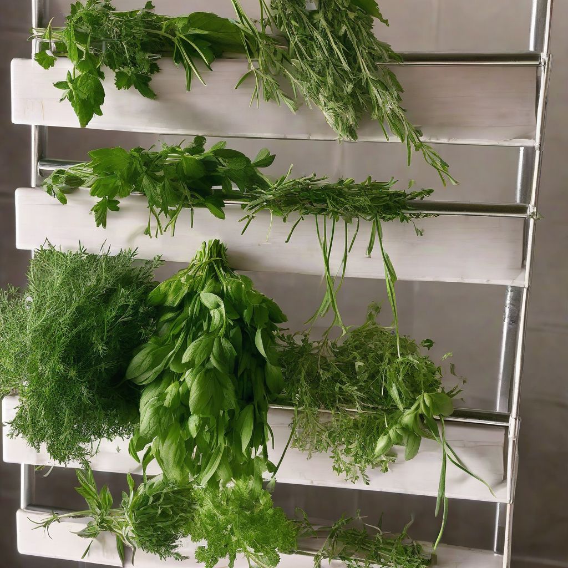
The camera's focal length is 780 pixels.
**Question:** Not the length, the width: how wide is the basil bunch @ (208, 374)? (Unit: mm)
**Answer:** 172

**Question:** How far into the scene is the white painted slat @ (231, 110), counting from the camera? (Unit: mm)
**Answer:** 941

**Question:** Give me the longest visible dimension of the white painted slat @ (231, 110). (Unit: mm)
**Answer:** 626

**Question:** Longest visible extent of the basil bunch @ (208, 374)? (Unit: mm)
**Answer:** 272

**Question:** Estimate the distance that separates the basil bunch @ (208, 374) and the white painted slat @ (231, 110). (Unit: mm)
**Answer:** 324

